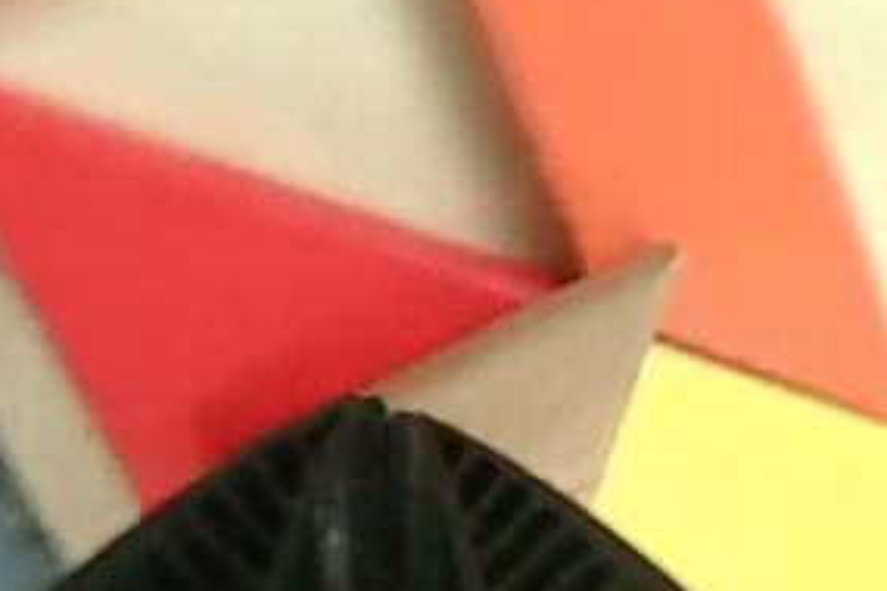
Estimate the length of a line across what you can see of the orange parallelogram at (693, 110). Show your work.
True span: about 2.5 cm
Edge pixels: (541, 173), (797, 67)
Apparent span = sqrt((797 - 541)^2 + (173 - 67)^2) = 277 px
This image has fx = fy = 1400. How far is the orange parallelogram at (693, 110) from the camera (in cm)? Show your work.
Distance = focal length * true span / apparent span = 1400 * 2.5 / 277 = 12.6 cm
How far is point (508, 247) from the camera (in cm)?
13.2
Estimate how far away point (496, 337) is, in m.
0.126
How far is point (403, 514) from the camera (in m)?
0.111
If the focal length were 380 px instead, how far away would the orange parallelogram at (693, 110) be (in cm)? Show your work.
Distance = focal length * true span / apparent span = 380 * 2.5 / 277 = 3.4 cm
